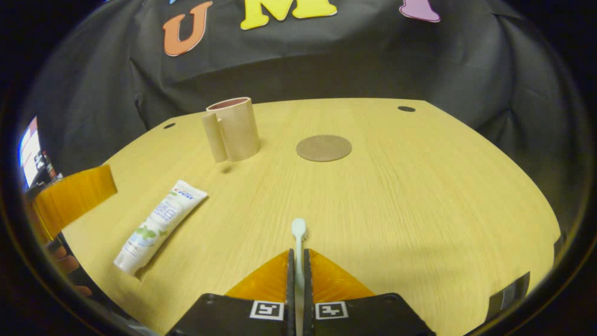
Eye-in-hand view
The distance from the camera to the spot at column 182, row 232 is 17.2 cm.
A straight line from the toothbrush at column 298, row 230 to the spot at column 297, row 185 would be 7.7 cm long.
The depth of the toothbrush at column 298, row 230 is 16.0 cm.
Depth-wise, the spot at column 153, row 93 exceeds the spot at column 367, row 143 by 43.5 cm.
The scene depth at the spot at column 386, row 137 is 31.3 cm.
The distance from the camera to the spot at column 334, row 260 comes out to 13.5 cm.
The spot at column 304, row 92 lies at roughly 63.4 cm from the camera.
